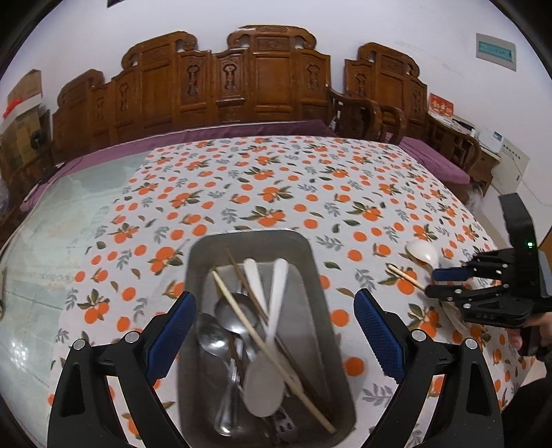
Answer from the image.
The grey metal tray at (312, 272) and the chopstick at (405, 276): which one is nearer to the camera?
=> the grey metal tray
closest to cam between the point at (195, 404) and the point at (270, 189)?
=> Going with the point at (195, 404).
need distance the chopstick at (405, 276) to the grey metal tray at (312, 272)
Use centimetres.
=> About 14.4 centimeters.
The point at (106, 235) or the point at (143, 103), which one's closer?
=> Pretty sure it's the point at (106, 235).
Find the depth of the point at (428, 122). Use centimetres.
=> The depth is 109.4 centimeters.
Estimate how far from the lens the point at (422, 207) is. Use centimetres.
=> It's about 36.7 centimeters away.
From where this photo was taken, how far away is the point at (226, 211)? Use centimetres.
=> Its depth is about 32.9 centimeters.
